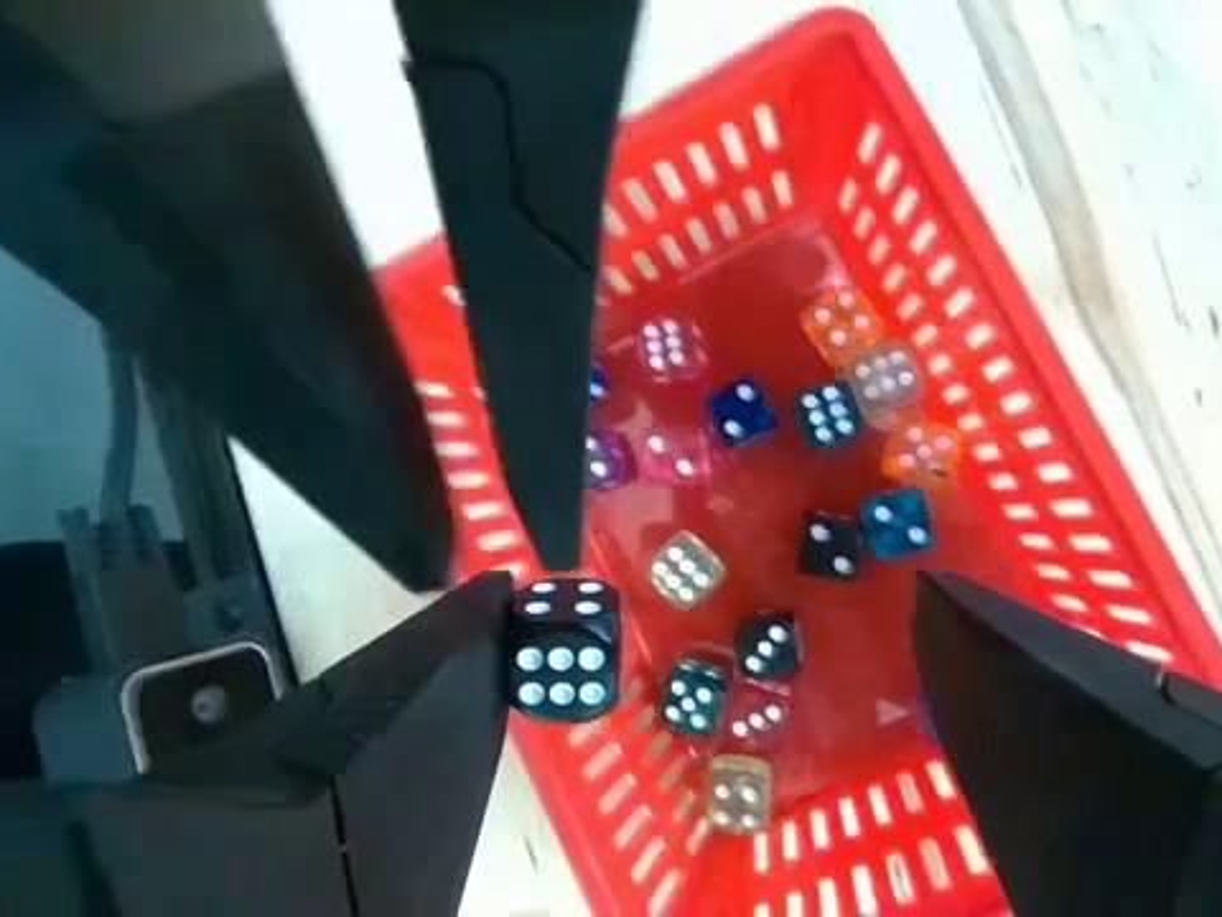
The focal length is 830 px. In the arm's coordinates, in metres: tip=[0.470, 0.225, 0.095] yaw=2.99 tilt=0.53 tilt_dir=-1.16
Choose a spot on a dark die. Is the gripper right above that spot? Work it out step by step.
Dark die: at (563, 645)
Going straight down, the gripper lands at: (799, 569)
Error right in the picture ≈ -0.017 m
Error up in the picture ≈ -0.005 m
Picture right, in the arm's axes = (cos(yaw), sin(yaw)) = (cos(2.99), sin(2.99)) = (-0.989, 0.151)
Picture up, in the arm's axes = (-sin(yaw), cos(yaw)) = (-0.151, -0.989)
Move = error right × picture right + error up × picture up = -0.017 × (-0.989, 0.151) + (-0.005) × (-0.151, -0.989) = (0.018, 0.002) m
Goal = tip + move = (0.470, 0.225) + (0.018, 0.002) = (0.488, 0.227) m
Distance to move = √(0.018² + 0.002²) = 0.018 m
Lined up (within 0.02 m)? 0.018 < 0.02, so yes
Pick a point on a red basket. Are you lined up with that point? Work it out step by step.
Red basket: at (1014, 406)
Going straight down, the gripper lands at: (799, 569)
Error right in the picture ≈ 0.042 m
Error up in the picture ≈ 0.032 m
Picture right, in the arm's axes = (cos(yaw), sin(yaw)) = (cos(2.99), sin(2.99)) = (-0.989, 0.151)
Picture up, in the arm's axes = (-sin(yaw), cos(yaw)) = (-0.151, -0.989)
Move = error right × picture right + error up × picture up = 0.042 × (-0.989, 0.151) + 0.032 × (-0.151, -0.989) = (-0.046, -0.025) m
Goal = tip + move = (0.470, 0.225) + (-0.046, -0.025) = (0.424, 0.200) m
Distance to move = √((-0.046)² + (-0.025)²) = 0.052 m
Lined up (within 0.02 m)? 0.052 ≥ 0.02, so no
